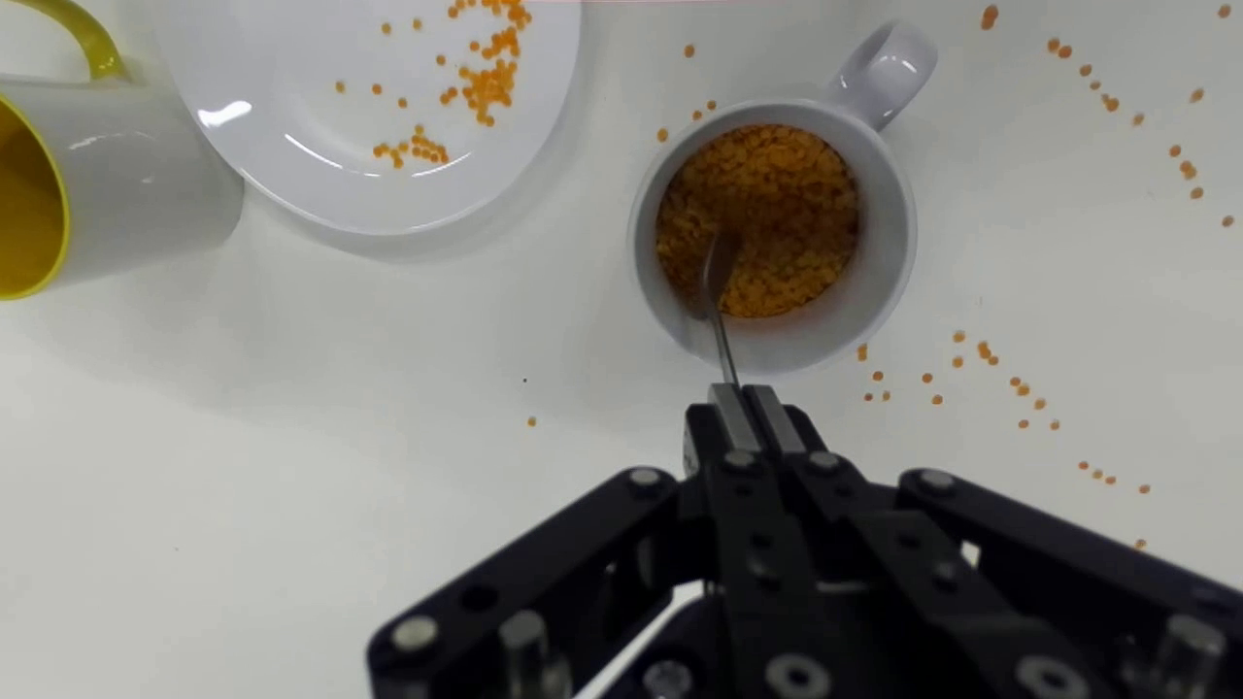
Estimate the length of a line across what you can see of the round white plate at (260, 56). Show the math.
Physical span ≈ 16.7 cm
Opposite edges: (193, 117), (557, 117)
Span in the image = 557 − 193 = 364 px
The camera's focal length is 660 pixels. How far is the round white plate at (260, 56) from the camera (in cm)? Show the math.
Distance = focal length × physical span ÷ span in the image = 660 × 16.7 ÷ 364 = 30.3 cm
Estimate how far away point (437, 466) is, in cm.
36.1
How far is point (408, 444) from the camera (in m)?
0.36
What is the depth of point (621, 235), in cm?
30.9
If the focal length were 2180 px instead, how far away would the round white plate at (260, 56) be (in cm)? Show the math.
Distance = focal length × physical span ÷ span in the image = 2180 × 16.7 ÷ 364 = 100.0 cm
